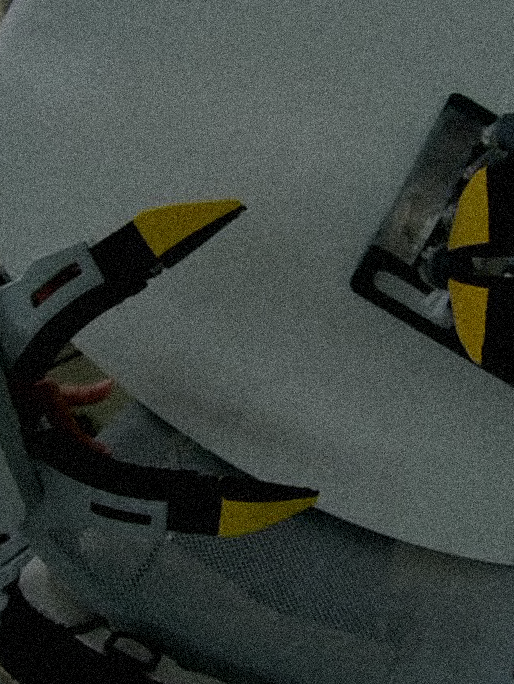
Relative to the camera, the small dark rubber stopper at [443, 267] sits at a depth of 4.4 in.
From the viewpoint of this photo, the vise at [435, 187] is 5.0 in away.
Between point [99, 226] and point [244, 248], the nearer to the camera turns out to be point [244, 248].
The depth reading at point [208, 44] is 7.0 in.
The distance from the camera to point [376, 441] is 8.5 in.
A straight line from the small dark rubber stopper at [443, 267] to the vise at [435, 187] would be 1.8 in long.
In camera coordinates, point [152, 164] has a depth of 8.6 in.
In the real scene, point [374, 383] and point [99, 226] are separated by 9.5 in, point to point.
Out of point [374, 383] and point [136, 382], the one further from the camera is point [136, 382].
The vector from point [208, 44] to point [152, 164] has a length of 4.1 in.
